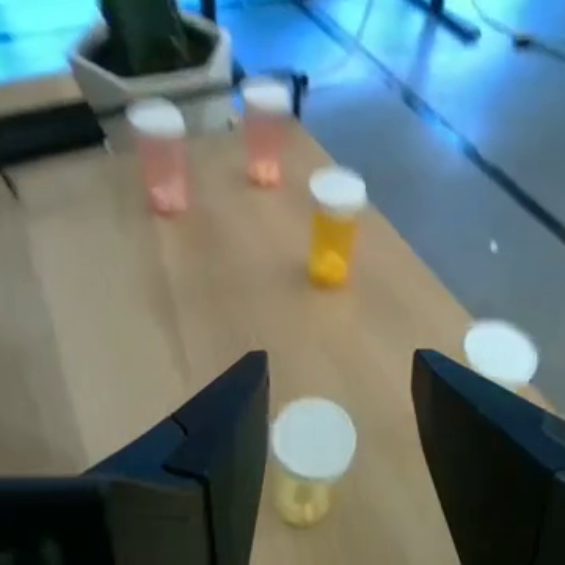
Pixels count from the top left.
Are my fingertips within 0.03m of the yellow bottle located at 306,455?
no
